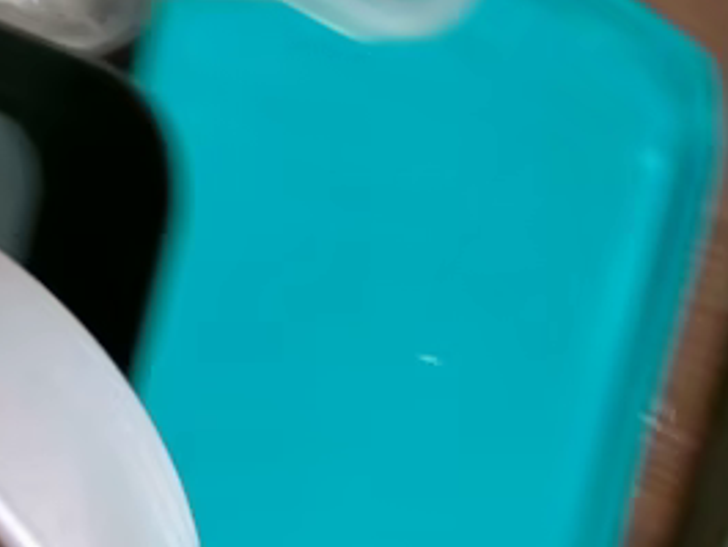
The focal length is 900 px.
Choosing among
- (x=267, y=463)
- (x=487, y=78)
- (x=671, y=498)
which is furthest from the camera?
(x=671, y=498)

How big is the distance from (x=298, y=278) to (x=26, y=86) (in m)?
0.115

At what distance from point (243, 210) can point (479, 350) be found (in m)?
0.129

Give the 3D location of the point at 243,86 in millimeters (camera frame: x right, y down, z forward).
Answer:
(-32, -49, 233)

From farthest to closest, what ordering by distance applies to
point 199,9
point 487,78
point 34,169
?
point 487,78
point 199,9
point 34,169

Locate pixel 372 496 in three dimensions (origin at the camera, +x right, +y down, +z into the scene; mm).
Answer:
(2, 76, 308)

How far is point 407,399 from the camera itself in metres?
0.312

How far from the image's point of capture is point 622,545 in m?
0.470

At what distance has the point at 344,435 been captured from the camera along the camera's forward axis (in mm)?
290

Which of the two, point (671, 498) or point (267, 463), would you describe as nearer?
point (267, 463)

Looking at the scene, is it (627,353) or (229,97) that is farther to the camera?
(627,353)

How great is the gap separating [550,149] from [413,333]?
0.303 feet

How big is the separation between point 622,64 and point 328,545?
21.6cm

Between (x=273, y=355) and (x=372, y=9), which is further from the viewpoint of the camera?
(x=273, y=355)

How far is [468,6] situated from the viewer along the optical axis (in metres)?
0.294

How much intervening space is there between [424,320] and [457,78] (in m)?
0.080

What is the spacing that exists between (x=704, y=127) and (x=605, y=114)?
6.8 cm

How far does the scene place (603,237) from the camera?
38.6cm

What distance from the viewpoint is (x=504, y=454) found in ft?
1.198

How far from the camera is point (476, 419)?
13.57 inches

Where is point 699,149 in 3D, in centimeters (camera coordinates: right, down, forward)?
(14.1, -5.3, 41.8)

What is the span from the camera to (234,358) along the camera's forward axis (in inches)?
9.77

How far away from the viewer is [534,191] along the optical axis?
34.4 centimetres
